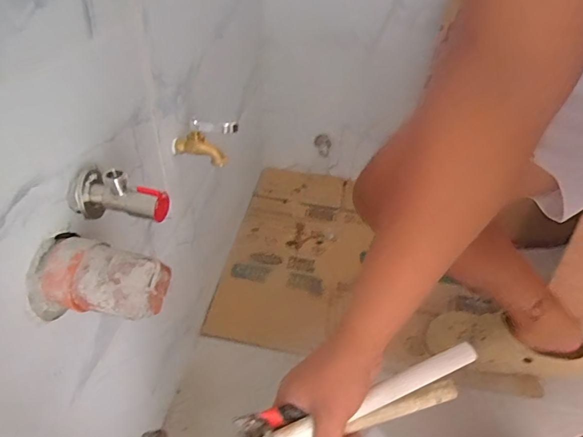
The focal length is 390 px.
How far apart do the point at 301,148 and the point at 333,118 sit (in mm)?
130

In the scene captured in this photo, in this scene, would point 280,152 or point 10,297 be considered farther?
point 280,152

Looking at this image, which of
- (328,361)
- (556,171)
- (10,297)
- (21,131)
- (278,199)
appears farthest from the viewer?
(278,199)

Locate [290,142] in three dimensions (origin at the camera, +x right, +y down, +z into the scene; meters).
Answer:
(-0.004, -0.224, 1.148)

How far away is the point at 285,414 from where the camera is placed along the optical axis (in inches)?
14.49

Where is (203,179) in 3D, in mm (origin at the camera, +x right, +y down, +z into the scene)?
(-150, -66, 669)

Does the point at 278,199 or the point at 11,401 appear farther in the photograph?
the point at 278,199

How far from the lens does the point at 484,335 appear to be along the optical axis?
0.75 meters

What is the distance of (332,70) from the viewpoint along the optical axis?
1023 millimetres

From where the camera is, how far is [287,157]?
1.18m

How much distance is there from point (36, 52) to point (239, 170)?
85.7cm

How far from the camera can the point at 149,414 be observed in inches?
24.89

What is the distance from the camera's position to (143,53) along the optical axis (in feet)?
1.36

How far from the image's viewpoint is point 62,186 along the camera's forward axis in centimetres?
33.1

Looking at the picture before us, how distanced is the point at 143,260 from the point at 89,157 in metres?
0.11

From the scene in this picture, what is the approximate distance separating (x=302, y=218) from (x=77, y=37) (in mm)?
794

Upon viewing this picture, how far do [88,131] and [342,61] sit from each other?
0.79 metres

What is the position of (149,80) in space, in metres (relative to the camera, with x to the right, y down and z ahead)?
(-0.158, -0.154, 0.437)

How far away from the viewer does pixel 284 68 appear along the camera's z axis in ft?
3.29

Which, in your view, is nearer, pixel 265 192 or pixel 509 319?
pixel 509 319

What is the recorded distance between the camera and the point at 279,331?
2.669 feet

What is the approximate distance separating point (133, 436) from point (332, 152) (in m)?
0.85

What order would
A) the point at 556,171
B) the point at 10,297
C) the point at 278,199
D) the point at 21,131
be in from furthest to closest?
the point at 278,199
the point at 10,297
the point at 556,171
the point at 21,131
